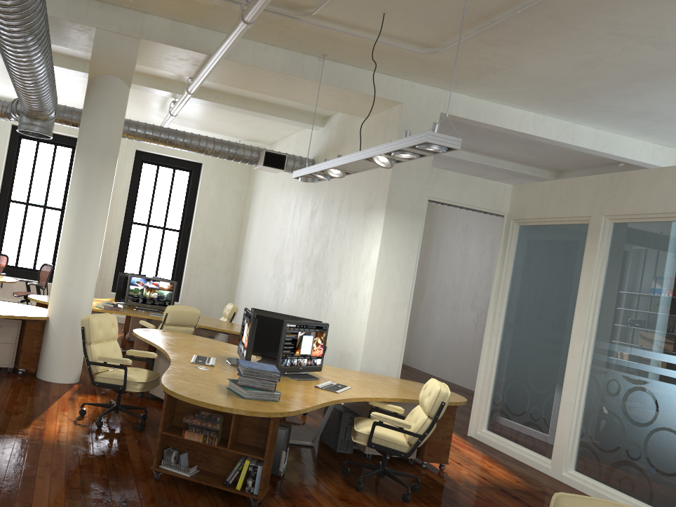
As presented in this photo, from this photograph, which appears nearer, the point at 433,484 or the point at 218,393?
the point at 218,393

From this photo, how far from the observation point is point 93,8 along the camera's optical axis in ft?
21.9

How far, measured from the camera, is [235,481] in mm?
4697

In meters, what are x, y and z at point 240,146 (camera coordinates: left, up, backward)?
(1.62, 1.78, -10.28)

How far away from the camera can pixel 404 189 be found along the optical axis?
8.32m

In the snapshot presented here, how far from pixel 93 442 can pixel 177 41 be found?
4.59 m

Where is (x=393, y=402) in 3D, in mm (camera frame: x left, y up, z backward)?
(-545, -1514, -6576)

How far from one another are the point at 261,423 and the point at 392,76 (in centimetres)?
511

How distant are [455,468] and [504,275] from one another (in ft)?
9.43

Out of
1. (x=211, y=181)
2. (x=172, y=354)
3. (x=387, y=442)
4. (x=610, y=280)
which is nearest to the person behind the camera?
(x=387, y=442)

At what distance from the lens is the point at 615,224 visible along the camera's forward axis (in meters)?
7.47

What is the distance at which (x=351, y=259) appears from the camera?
8.86 meters

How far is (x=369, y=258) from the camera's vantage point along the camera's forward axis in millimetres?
8389

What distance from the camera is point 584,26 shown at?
6.29 m

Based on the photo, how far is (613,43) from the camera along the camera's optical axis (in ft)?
21.6

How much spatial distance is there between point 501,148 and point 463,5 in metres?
5.46

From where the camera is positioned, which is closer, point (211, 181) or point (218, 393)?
point (218, 393)

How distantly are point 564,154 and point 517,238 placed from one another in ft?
10.1

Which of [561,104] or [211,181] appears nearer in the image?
[561,104]

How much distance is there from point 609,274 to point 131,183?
994 cm

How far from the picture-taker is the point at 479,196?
876 centimetres

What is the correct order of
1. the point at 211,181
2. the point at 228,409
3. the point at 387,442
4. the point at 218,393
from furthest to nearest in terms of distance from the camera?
1. the point at 211,181
2. the point at 387,442
3. the point at 218,393
4. the point at 228,409

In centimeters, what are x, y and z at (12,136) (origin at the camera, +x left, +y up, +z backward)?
(704, 257, -1254)
